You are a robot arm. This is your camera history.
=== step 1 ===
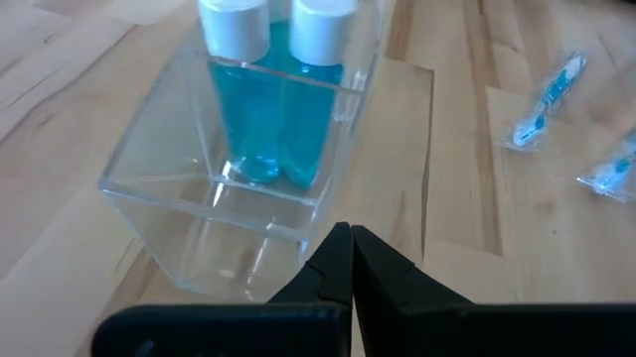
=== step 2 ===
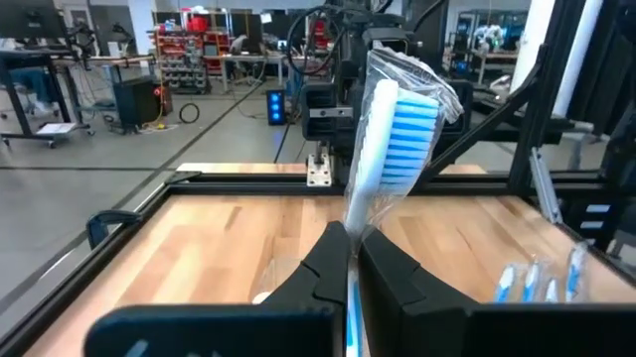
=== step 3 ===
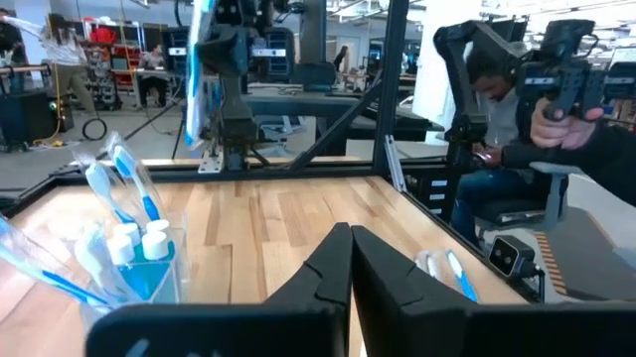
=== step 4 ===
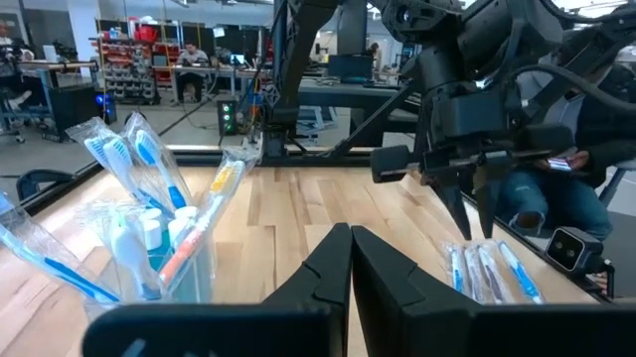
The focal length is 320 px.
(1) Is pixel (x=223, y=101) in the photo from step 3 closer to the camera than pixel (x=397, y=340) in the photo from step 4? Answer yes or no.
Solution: no
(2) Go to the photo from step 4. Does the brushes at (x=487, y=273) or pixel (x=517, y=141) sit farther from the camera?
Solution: brushes at (x=487, y=273)
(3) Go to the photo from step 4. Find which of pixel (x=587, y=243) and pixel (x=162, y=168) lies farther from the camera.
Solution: pixel (x=587, y=243)
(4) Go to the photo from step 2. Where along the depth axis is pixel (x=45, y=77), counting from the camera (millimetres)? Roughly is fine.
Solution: 3458
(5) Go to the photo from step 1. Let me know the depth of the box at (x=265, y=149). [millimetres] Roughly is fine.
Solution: 149
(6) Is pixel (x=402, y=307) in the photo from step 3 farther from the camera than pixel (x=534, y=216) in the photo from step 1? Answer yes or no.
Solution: no
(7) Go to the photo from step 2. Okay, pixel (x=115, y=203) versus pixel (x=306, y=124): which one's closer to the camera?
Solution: pixel (x=306, y=124)
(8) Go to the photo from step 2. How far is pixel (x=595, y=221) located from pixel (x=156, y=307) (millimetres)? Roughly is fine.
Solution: 889
